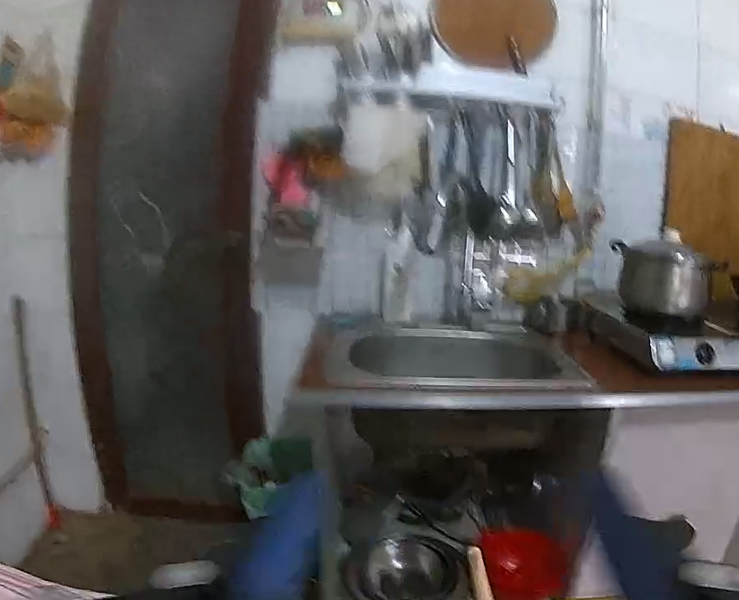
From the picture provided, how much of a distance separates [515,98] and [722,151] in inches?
29.77

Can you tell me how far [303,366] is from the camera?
3.251ft

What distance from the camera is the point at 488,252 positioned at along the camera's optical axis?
4.416 ft

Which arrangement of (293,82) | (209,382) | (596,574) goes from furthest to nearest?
1. (209,382)
2. (293,82)
3. (596,574)

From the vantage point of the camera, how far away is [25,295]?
1430mm

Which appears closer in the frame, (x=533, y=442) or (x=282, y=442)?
(x=533, y=442)

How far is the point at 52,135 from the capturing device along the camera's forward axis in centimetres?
132.5

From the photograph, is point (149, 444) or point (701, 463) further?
point (149, 444)

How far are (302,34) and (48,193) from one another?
92.2 cm

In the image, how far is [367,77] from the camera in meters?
1.257

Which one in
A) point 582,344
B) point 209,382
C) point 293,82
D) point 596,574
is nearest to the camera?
point 596,574

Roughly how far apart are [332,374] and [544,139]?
870 mm

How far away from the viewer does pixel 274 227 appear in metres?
1.265

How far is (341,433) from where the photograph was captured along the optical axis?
3.348ft

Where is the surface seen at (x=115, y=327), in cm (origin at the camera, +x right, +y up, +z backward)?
(-81.4, -7.0, -147.6)

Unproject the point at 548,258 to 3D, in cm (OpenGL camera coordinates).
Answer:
(50.3, 12.3, -137.9)

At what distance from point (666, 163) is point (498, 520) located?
122.0 cm

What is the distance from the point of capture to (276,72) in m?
1.318

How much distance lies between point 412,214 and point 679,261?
686 millimetres

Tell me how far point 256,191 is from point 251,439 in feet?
2.448

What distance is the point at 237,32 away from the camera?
1299 mm

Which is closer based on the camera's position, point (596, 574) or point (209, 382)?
point (596, 574)

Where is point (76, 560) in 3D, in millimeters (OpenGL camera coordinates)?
(-999, -799, -1303)
